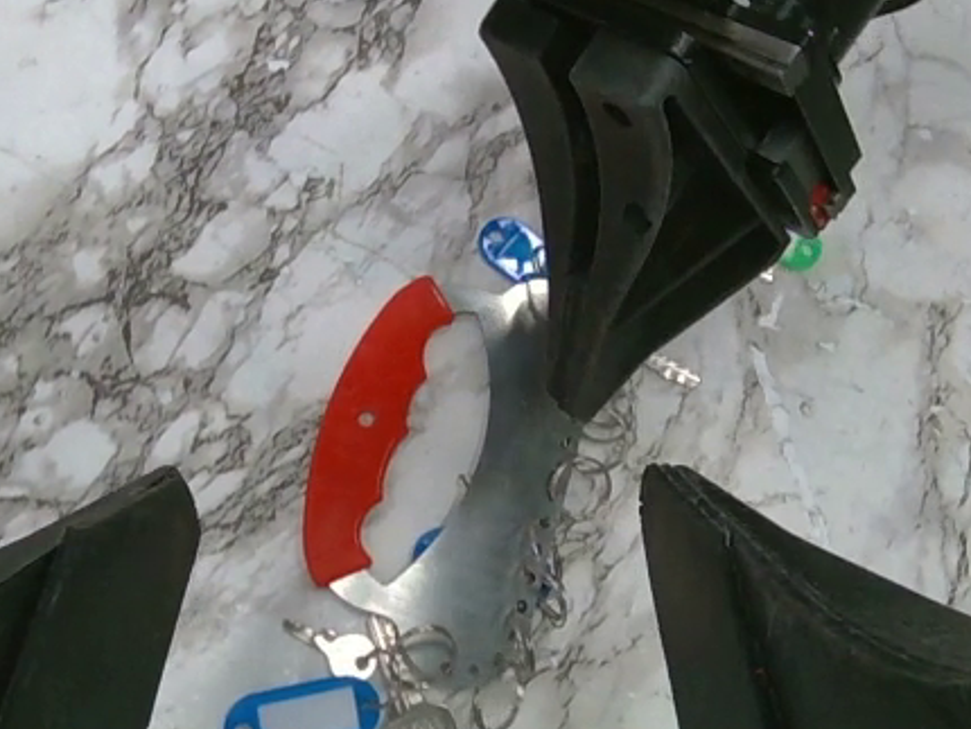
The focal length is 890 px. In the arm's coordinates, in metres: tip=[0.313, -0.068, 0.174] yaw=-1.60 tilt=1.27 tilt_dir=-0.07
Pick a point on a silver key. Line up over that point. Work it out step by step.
Silver key: at (348, 653)
Where the gripper would land: (374, 611)
Offset right in the picture ≈ -0.009 m
Offset up in the picture ≈ -0.014 m
Picture right, in the arm's axes = (cos(yaw), sin(yaw)) = (cos(-1.60), sin(-1.60)) = (-0.029, -1.000)
Picture up, in the arm's axes = (-sin(yaw), cos(yaw)) = (1.000, -0.029)
Move = offset right × picture right + offset up × picture up = -0.009 × (-0.029, -1.000) + (-0.014) × (1.000, -0.029) = (-0.014, 0.009) m
New position = tip + move = (0.313, -0.068) + (-0.014, 0.009) = (0.299, -0.059) m
Distance to move = √((-0.014)² + 0.009²) = 0.017 m
Lined up already (within 0.02 m)? 0.017 < 0.02, so yes
